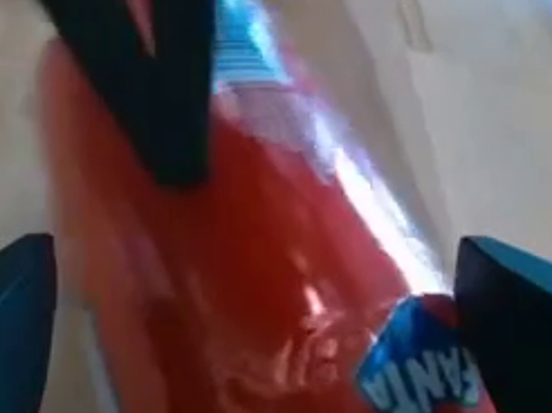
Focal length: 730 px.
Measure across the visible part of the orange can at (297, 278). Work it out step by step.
True span ~ 5.6 cm
Edges: (97, 342), (420, 240)
Apparent span = sqrt((420 - 97)**2 + (342 - 240)**2) = 339 px
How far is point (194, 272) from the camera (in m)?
0.111
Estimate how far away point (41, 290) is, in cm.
9.5
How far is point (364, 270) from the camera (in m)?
0.108
